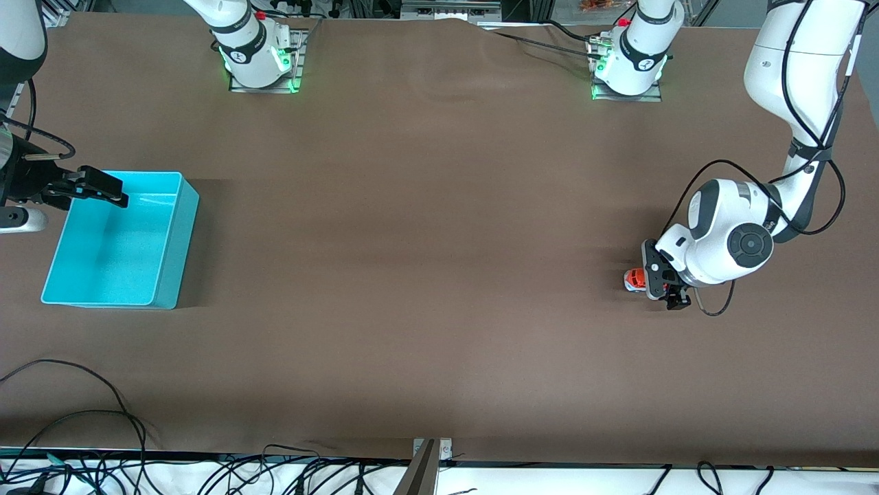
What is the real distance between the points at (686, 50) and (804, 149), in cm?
73.8
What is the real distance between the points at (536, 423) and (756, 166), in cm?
88.4
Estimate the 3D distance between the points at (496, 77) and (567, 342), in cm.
73.5
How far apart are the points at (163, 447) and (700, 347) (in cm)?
121.7
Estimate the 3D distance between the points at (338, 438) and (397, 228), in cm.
49.8
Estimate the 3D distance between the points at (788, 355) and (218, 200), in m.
1.420
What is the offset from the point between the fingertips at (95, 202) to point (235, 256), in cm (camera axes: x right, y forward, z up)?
3.9, 39.8, -9.3
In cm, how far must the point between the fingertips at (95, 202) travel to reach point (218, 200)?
44.6
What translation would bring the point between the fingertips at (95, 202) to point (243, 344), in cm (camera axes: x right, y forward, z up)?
9.0, 32.6, -29.3
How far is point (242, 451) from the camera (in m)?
0.960
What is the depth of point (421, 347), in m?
1.030
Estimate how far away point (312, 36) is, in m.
1.310
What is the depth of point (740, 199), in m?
0.738
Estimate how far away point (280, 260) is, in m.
1.095
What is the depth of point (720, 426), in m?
0.977
